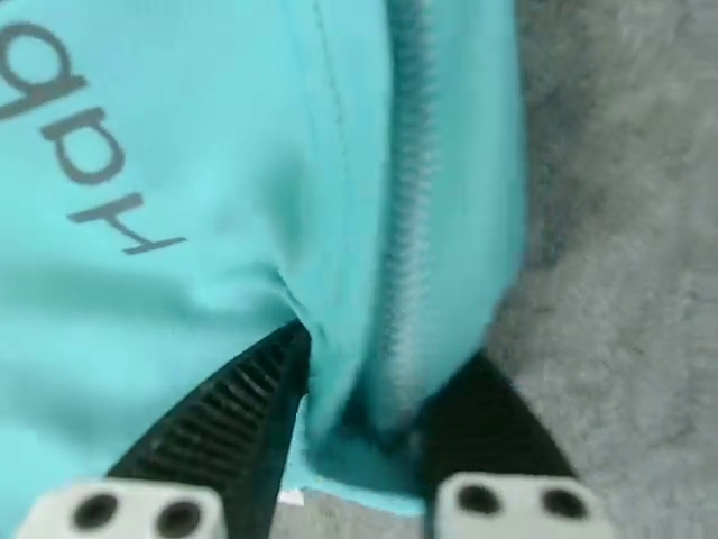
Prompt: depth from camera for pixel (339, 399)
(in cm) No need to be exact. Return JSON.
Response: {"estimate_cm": 12}

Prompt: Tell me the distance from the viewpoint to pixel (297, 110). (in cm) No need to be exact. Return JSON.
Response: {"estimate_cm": 11}

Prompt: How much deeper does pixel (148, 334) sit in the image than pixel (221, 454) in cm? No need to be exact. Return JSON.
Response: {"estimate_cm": 5}

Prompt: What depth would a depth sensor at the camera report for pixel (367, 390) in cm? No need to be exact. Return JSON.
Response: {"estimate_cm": 11}

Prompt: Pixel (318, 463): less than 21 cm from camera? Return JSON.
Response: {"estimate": true}

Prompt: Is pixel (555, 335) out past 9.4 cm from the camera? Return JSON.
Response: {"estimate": true}

